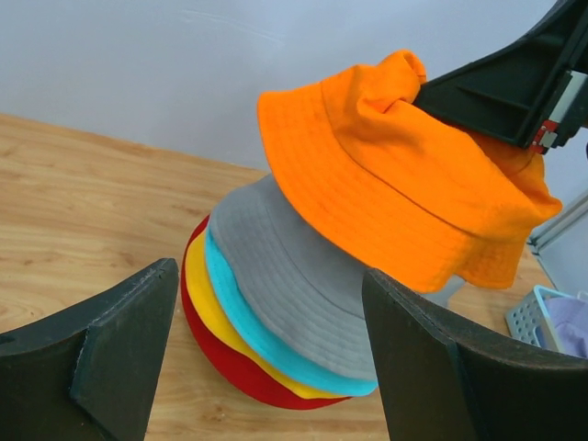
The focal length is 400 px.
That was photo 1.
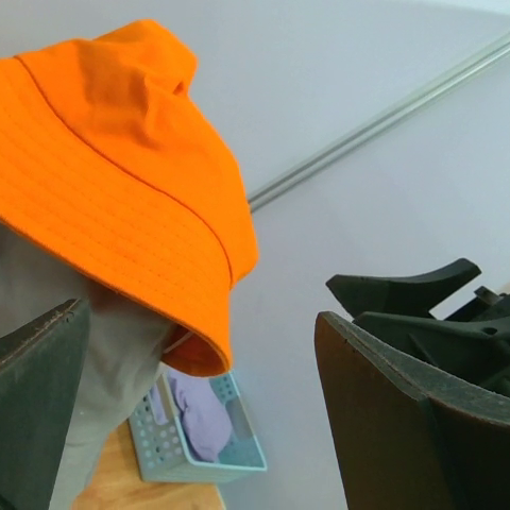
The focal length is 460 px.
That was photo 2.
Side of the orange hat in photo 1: right.
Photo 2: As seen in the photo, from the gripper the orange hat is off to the left.
